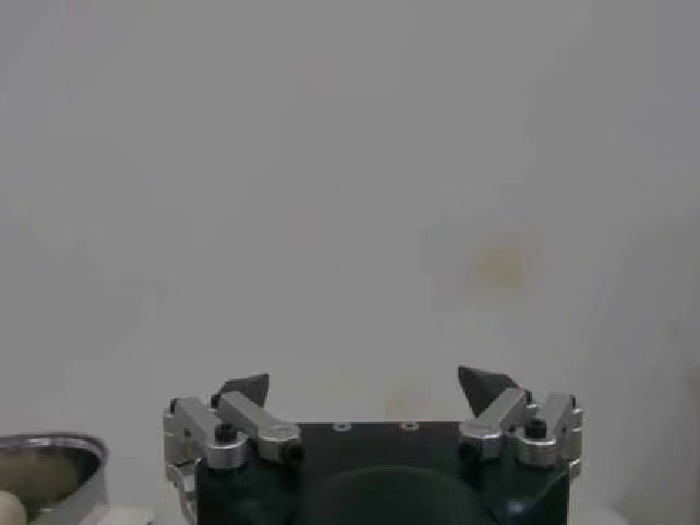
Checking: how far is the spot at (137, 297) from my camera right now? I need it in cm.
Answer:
64.4 centimeters
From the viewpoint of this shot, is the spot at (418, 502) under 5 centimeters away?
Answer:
No
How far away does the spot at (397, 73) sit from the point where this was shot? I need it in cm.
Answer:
61.8 centimeters
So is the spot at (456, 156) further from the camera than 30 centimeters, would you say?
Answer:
Yes
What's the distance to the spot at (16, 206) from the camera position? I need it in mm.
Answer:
653 millimeters
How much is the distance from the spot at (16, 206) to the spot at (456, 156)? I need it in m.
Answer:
0.615 meters
